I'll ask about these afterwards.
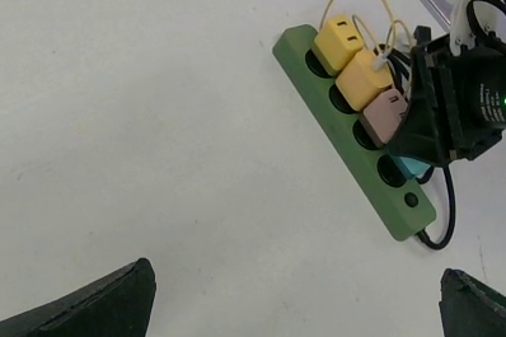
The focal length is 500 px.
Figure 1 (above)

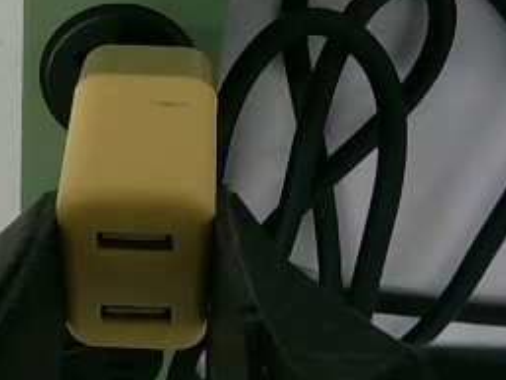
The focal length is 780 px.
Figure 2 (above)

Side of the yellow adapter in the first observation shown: right.
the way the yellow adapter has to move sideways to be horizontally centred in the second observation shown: right.
